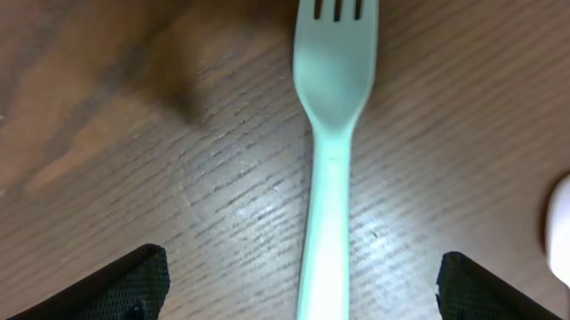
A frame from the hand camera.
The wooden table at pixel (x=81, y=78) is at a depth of 120 millimetres.
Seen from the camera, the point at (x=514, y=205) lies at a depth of 137 millimetres.
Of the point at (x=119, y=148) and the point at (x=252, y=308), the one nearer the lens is the point at (x=119, y=148).
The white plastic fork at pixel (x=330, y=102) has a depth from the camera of 113 millimetres.
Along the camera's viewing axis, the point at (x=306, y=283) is 149 millimetres out.
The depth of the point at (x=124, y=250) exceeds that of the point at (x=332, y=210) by 21 millimetres.
